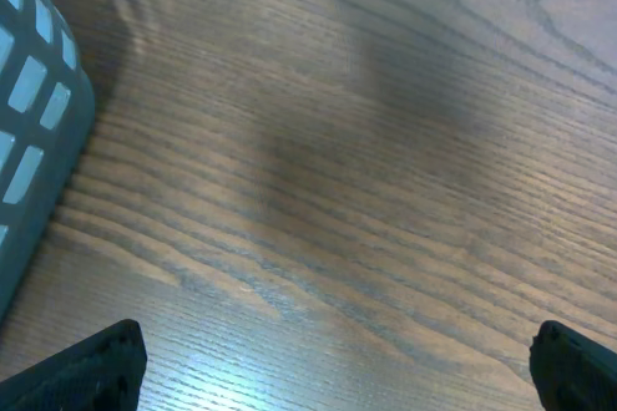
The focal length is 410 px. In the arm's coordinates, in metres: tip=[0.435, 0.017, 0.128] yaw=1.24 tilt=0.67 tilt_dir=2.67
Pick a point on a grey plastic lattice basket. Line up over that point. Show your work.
Grey plastic lattice basket: pixel (14, 92)
Spot straight below the gripper: (308, 307)
Error right in the picture ≈ -0.119 m
Error up in the picture ≈ 0.085 m
Picture right, in the arm's axes = (cos(yaw), sin(yaw)) = (cos(1.24), sin(1.24)) = (0.325, 0.946)
Picture up, in the arm's axes = (-sin(yaw), cos(yaw)) = (-0.946, 0.325)
Move = error right × picture right + error up × picture up = -0.119 × (0.325, 0.946) + 0.085 × (-0.946, 0.325) = (-0.119, -0.085) m
Target = tip + move = (0.435, 0.017) + (-0.119, -0.085) = (0.316, -0.068) m
Distance to move = √((-0.119)² + (-0.085)²) = 0.146 m
Lined up already (within 0.02 m)? 0.146 ≥ 0.02, so no
